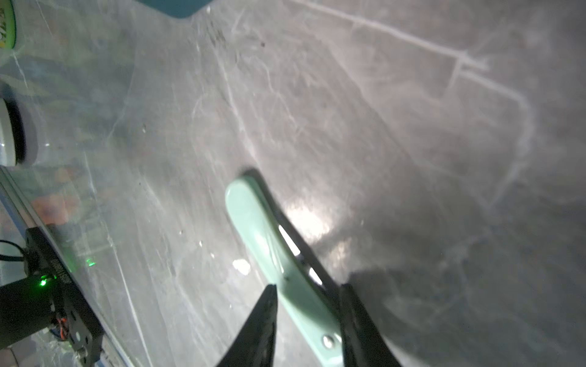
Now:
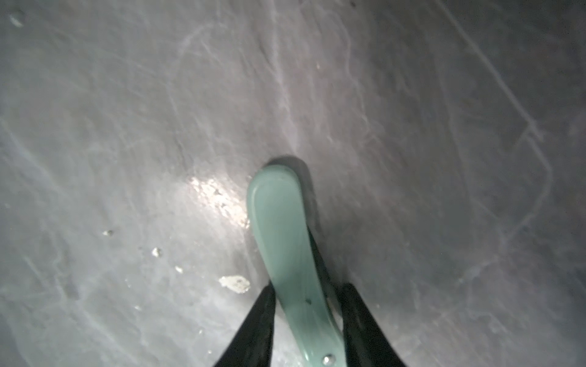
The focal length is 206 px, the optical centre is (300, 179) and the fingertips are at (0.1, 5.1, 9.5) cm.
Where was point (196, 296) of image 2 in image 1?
[223, 276]
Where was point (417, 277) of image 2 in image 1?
[385, 261]
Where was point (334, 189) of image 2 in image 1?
[285, 180]
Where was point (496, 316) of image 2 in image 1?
[525, 320]
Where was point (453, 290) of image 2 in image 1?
[438, 276]
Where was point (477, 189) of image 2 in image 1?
[420, 149]
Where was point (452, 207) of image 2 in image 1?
[396, 177]
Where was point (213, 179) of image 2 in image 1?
[217, 189]
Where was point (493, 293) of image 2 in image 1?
[505, 284]
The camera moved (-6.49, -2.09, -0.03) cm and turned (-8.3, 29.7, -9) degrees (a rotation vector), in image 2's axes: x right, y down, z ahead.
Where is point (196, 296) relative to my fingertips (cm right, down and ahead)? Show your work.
In image 1: (223, 276)
Lens distortion: small
Corrected for the turn = (223, 276) rotated by (8.3, -29.7, 9) degrees = (45, 248)
Shift in x = 45 - 196 = -151 px
Pixels from centre = 45 - 300 = -255 px
Depth = (focal length × move right - pixels from centre × move ahead) / shift = (206 × (-6.49) - (-255) × (-0.03)) / (-151) = (-1336.94 - 7.65) / (-151) = -1344.59 / (-151) = 8.9 cm
Right of the camera ≈ -4.6 cm
Down from the camera ≈ 4.8 cm
Offset = (right, down, depth) - fingertips = (-4.6, 4.8, 8.9) - (0.1, 5.1, 9.5) = (-4.7, -0.3, -0.6) cm
Between the fingers? maybe
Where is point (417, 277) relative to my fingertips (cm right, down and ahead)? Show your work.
In image 1: (385, 261)
Lens distortion: small
Corrected for the turn = (385, 261) rotated by (8.3, -29.7, 9) degrees = (263, 227)
Shift in x = 263 - 417 = -154 px
Pixels from centre = 263 - 300 = -37 px
Depth = (focal length × move right - pixels from centre × move ahead) / shift = (206 × (-6.49) - (-37) × (-0.03)) / (-154) = (-1336.94 - 1.11) / (-154) = -1338.05 / (-154) = 8.7 cm
Right of the camera ≈ 4.9 cm
Down from the camera ≈ 3.9 cm
Offset = (right, down, depth) - fingertips = (4.9, 3.9, 8.7) - (0.1, 5.1, 9.5) = (4.8, -1.2, -0.8) cm
Between the fingers? maybe
